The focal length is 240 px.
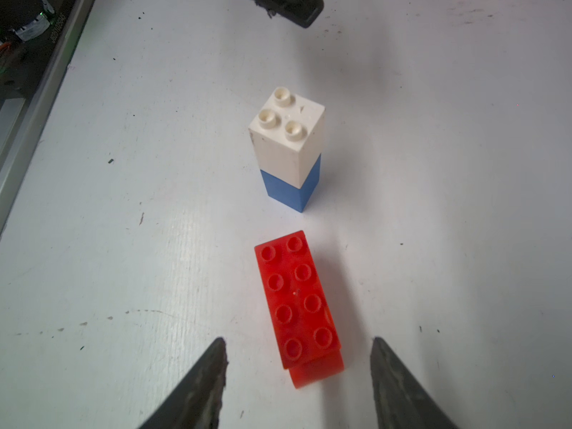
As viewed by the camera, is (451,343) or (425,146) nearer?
(451,343)

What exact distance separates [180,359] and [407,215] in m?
0.19

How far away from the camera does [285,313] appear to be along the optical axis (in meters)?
0.13

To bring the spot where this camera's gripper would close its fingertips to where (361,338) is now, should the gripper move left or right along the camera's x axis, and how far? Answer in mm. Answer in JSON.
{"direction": "right", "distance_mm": 47}

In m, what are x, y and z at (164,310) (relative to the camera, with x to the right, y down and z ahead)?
(-0.086, 0.064, 0.174)

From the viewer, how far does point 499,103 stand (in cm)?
22.1

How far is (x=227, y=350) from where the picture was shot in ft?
0.53

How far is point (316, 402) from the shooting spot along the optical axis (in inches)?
5.82

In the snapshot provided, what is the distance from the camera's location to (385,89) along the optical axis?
0.24 m

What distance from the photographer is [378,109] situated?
8.91 inches

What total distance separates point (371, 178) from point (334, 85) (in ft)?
0.34

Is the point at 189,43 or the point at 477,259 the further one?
the point at 189,43

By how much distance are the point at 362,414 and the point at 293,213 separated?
13.0cm

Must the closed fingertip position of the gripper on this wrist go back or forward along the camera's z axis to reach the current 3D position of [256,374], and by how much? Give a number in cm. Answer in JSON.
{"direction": "forward", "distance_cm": 6.0}

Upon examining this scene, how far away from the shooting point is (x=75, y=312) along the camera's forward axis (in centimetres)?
17.8

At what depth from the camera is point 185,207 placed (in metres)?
0.20

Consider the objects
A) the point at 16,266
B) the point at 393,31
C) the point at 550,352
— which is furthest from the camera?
the point at 393,31

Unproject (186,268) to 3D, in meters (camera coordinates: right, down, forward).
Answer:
(-0.075, 0.038, 0.184)

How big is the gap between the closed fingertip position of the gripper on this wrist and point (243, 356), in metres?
0.08

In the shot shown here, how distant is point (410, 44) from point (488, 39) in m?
0.08

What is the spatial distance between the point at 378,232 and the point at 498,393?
11.4 cm

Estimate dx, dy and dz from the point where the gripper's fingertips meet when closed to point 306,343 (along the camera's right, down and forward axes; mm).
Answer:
(8, 11, 28)

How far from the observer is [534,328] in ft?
0.50

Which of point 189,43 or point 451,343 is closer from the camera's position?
point 451,343

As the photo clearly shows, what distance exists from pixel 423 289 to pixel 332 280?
0.210 ft

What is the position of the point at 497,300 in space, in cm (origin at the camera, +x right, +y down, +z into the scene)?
(14.5, 5.5, 16.1)

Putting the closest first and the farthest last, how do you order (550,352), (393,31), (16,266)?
(550,352) < (16,266) < (393,31)
